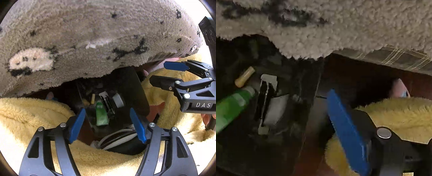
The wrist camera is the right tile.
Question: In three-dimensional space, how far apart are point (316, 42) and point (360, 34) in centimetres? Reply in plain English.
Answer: Around 3.6 cm.

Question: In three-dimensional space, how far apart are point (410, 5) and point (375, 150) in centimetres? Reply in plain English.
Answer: Around 8.2 cm.

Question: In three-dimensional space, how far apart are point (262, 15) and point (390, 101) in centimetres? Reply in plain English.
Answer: Around 23.6 cm.

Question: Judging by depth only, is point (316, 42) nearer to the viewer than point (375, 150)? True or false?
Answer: false

